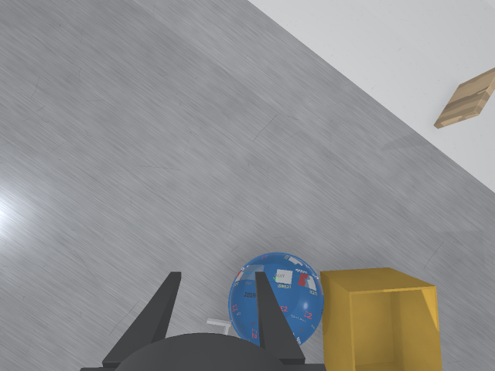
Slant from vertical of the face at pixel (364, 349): 90°
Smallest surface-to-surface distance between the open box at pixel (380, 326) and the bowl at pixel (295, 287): 1.0 centimetres
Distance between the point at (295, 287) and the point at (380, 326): 12.0 centimetres
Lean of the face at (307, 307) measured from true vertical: 45°
